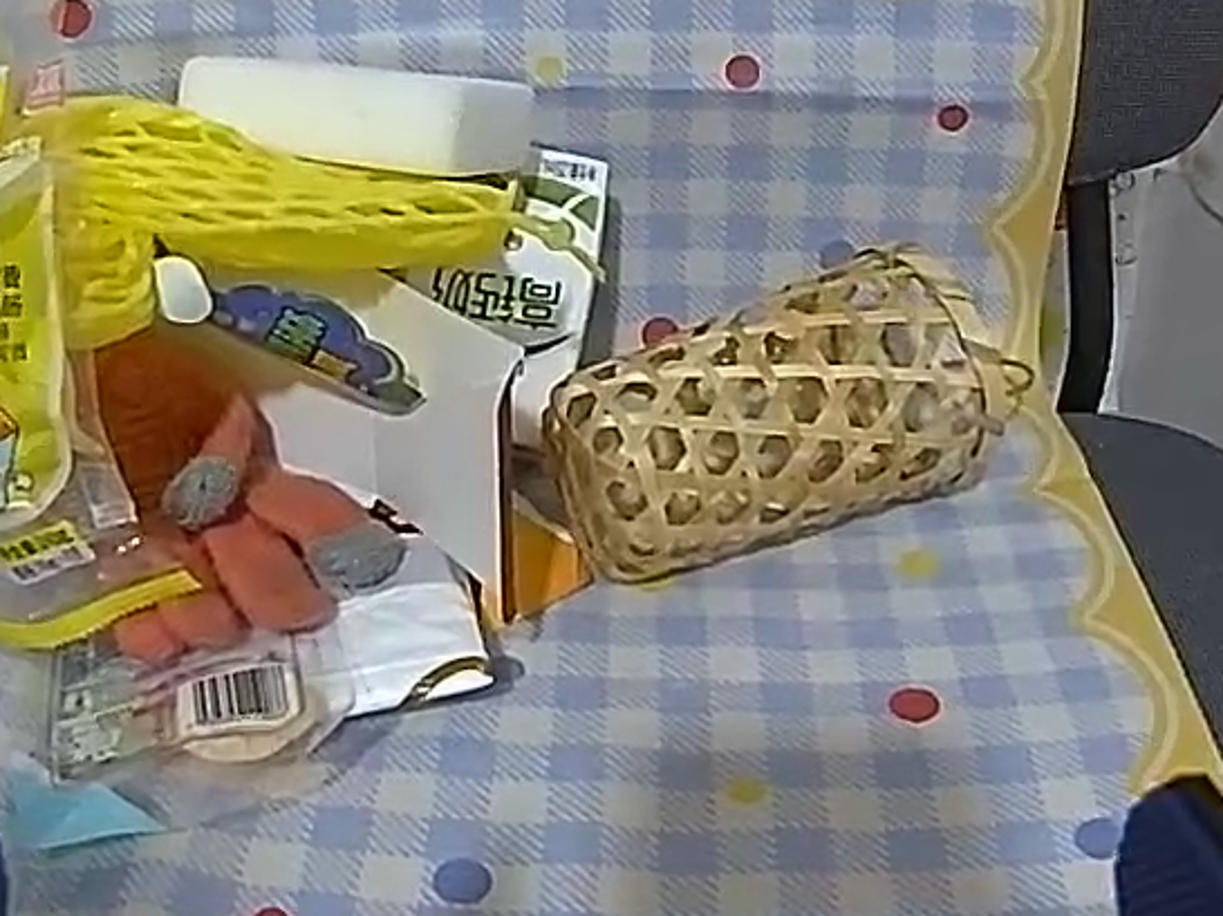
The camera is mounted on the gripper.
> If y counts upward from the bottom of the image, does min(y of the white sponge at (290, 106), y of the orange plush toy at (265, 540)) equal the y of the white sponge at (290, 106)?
no
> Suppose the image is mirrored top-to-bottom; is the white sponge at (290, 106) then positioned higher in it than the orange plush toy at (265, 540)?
no
